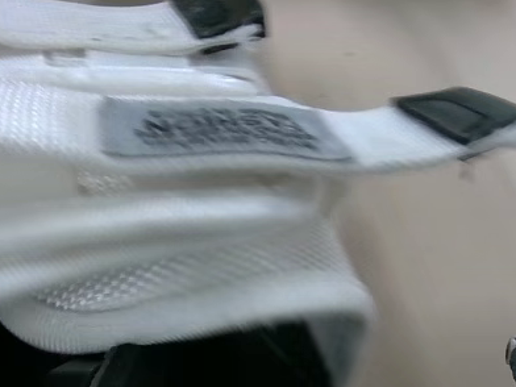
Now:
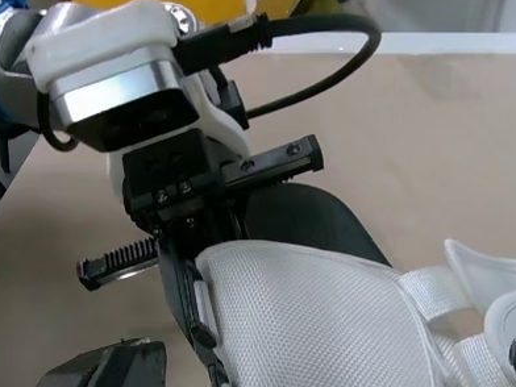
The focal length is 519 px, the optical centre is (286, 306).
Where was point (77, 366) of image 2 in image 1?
on the gripper
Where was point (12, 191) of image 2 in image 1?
out of view
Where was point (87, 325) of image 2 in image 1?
out of view
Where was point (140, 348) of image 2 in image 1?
on the gripper
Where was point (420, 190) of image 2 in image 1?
out of view
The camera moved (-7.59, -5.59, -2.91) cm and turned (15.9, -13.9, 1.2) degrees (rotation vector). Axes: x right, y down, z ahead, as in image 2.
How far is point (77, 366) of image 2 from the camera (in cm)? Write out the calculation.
Same point in image 1: it moves with the camera, so can't triangulate
Estimated depth ≈ 7.9 cm
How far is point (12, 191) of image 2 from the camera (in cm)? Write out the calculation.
Same point in image 1: out of view, so can't triangulate
Estimated depth ≈ 36.0 cm
